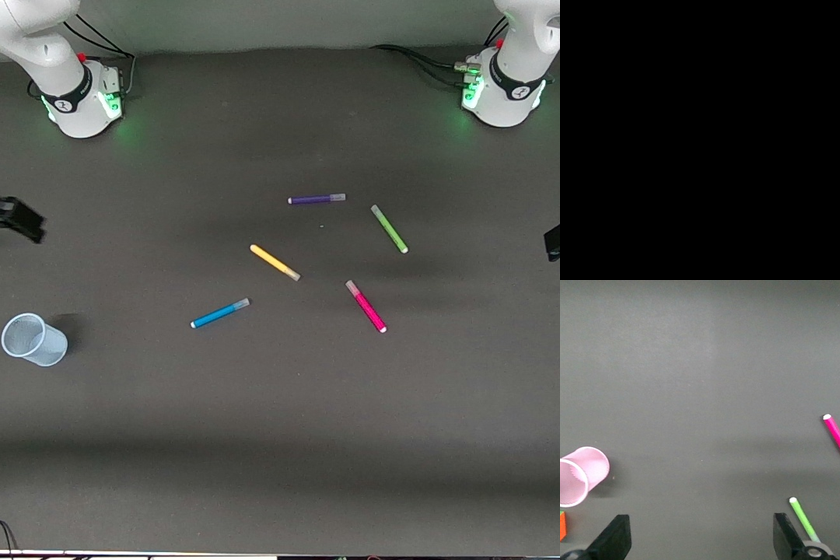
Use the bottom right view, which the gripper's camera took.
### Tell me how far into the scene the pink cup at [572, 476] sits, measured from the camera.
Approximately 50.1 cm

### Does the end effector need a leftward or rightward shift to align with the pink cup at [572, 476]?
Left

